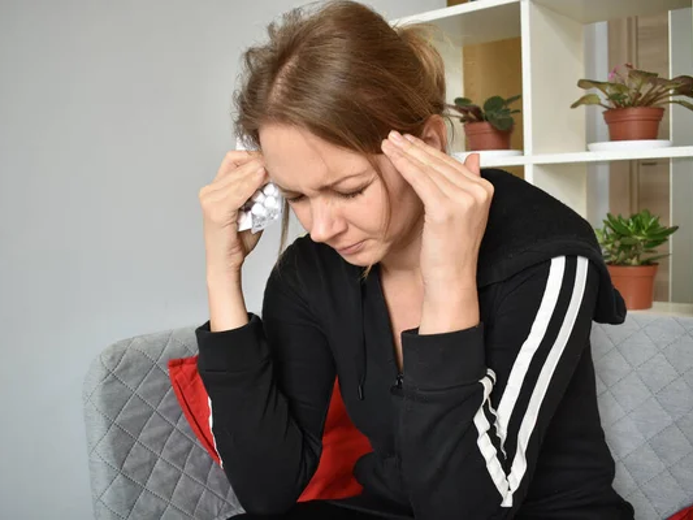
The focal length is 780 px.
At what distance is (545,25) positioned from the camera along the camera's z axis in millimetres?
1987

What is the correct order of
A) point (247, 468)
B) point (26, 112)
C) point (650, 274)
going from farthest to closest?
1. point (650, 274)
2. point (26, 112)
3. point (247, 468)

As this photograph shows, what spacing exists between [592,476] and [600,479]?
0.01m

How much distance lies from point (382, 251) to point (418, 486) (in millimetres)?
305

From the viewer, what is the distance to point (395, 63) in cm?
101

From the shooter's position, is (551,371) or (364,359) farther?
(364,359)

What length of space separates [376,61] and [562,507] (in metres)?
0.66

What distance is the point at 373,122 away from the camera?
3.16ft

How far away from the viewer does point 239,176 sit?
1.16 meters

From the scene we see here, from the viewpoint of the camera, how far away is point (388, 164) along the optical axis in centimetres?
99

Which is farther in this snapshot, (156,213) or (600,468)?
(156,213)

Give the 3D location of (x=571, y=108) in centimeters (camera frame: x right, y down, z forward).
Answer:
(60, -41, 208)

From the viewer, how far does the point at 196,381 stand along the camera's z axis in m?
1.47

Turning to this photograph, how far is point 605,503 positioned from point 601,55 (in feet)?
7.80

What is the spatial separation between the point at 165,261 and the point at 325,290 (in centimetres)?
63

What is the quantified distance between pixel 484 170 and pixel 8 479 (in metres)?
1.02

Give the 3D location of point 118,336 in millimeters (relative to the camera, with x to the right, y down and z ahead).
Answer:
(-478, 160, 1642)

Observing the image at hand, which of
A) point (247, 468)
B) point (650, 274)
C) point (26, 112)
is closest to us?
point (247, 468)

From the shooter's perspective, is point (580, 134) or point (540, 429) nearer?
point (540, 429)

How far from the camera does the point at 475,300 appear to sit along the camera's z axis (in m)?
0.98

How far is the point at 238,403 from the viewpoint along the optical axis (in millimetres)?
1149

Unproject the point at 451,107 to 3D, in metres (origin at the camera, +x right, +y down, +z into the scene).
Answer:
(0.28, -0.41, 2.07)

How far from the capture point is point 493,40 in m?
2.38
